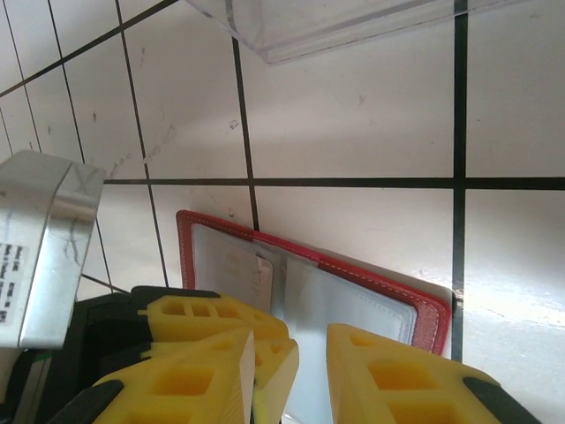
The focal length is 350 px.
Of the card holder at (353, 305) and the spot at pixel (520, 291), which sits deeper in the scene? card holder at (353, 305)
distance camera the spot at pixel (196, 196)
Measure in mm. 215
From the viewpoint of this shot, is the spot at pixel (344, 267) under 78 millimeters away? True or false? false
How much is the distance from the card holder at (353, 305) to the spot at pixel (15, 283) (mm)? 119
